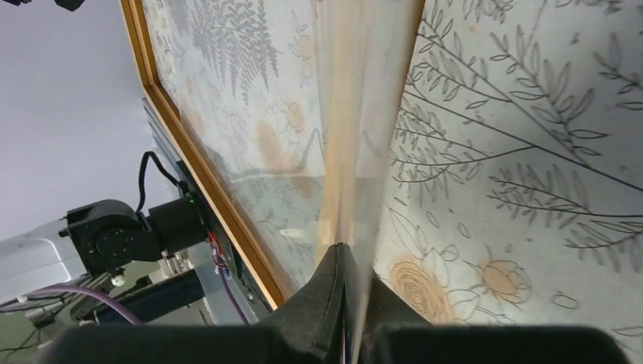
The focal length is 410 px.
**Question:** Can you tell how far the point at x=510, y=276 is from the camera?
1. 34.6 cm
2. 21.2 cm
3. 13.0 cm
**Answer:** 3

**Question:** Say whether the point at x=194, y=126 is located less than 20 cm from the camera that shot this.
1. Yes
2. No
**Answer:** 2

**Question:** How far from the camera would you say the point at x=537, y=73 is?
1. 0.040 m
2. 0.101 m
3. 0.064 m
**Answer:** 2

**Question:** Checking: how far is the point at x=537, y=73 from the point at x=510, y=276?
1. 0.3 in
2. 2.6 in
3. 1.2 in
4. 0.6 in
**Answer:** 2

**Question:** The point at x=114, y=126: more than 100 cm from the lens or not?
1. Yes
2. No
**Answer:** 2

